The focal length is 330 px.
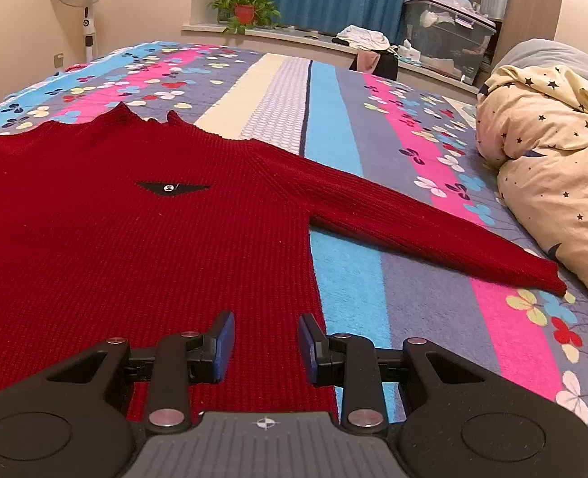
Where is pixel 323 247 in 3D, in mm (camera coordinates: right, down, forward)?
(31, 9, 358)

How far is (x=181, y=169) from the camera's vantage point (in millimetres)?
400

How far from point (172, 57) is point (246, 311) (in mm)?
1121

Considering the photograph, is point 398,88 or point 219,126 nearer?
point 219,126

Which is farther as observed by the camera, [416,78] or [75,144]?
[416,78]

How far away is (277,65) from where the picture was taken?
112.8 centimetres

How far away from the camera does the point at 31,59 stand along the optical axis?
1.289 metres

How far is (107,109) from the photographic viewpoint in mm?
582

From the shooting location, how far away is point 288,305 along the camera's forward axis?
0.877 ft

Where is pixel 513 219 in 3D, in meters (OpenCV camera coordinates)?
(0.434, -0.038, 0.563)

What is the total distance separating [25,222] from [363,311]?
353mm

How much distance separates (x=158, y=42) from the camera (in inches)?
50.20

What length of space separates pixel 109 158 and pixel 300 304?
320 mm

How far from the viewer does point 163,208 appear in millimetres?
335

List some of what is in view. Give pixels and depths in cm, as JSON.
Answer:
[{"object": "red knit sweater", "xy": [90, 236], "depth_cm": 28.1}, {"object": "potted plant", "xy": [245, 6], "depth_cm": 173.8}, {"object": "storage box", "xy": [445, 38], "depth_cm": 163.6}, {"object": "striped flowered bedspread", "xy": [360, 128], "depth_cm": 72.6}]

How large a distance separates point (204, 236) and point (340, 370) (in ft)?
0.813

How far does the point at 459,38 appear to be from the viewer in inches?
63.52

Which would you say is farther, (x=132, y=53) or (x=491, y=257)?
(x=132, y=53)
